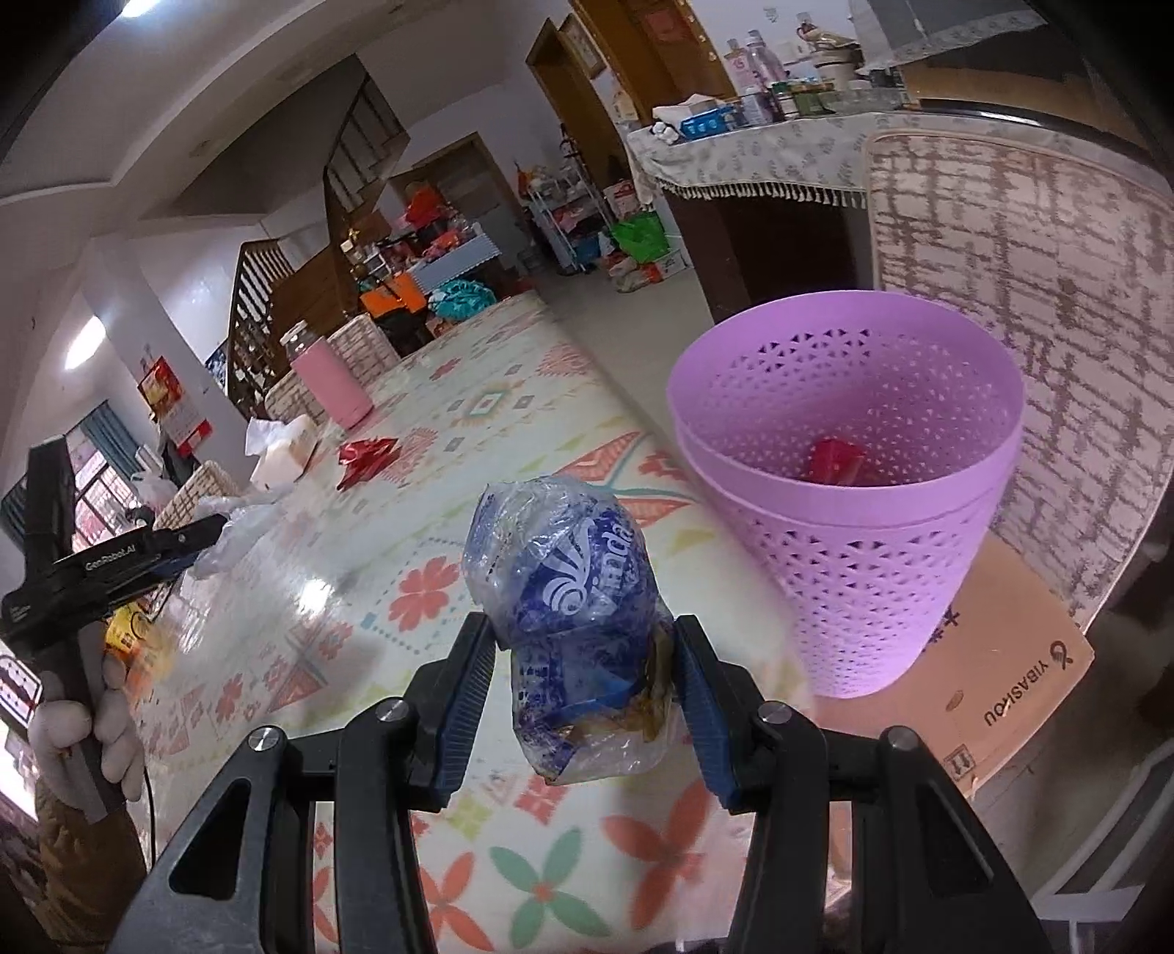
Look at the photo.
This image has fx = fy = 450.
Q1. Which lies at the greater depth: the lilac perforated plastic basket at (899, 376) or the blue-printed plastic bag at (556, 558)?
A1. The lilac perforated plastic basket

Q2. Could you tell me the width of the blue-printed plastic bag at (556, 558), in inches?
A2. 1.6 inches

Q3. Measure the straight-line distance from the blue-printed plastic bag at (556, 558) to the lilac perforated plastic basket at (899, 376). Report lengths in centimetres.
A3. 30.7 centimetres

